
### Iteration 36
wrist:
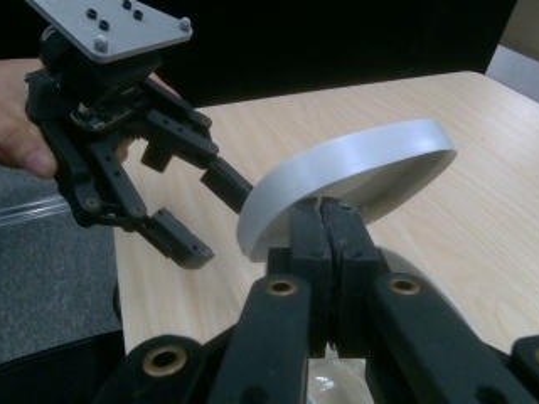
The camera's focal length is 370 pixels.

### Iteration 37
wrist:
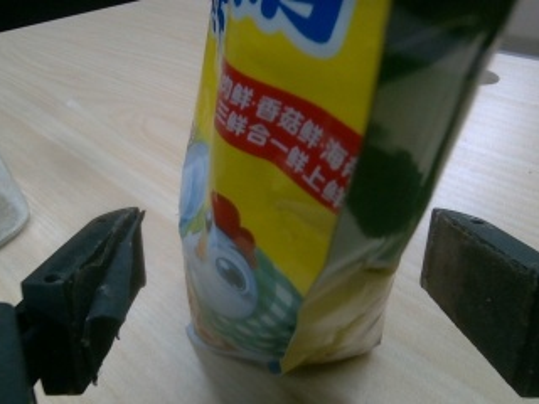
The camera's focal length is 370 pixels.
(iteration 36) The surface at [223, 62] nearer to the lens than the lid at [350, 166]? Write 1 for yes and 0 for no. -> 0
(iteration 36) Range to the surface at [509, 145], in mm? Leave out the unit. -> 429
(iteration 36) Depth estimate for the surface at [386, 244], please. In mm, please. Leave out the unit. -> 307
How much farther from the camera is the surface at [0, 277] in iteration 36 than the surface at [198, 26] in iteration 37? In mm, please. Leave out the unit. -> 619
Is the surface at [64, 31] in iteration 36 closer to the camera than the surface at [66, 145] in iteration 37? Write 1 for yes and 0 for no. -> 1
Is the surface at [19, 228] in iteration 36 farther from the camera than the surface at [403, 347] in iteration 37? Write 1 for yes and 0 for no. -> 1
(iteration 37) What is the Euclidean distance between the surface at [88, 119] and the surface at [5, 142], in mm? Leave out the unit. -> 64
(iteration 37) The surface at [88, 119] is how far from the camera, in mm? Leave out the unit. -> 299
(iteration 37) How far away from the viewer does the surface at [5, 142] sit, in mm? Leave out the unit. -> 274
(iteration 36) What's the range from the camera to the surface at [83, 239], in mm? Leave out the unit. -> 1196
